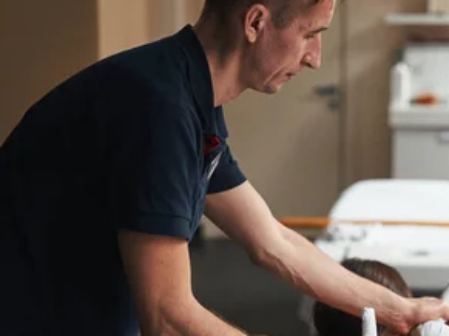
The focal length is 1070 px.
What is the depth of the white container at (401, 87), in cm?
548.0
